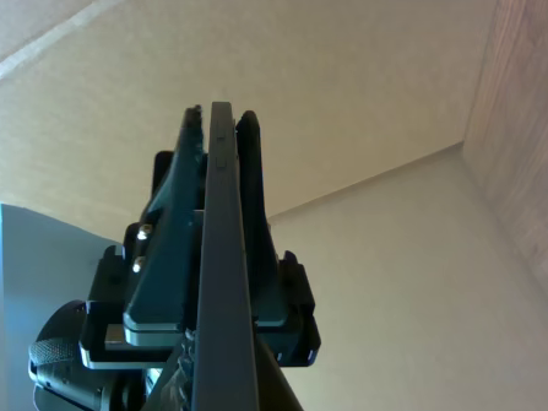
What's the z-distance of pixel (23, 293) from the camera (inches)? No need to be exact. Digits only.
96
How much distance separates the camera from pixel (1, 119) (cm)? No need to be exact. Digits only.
44
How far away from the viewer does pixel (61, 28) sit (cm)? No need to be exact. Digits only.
37
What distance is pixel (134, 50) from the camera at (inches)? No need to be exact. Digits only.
17
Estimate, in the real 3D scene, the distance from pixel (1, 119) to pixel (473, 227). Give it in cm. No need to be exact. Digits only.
91
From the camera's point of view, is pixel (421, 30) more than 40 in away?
Nope
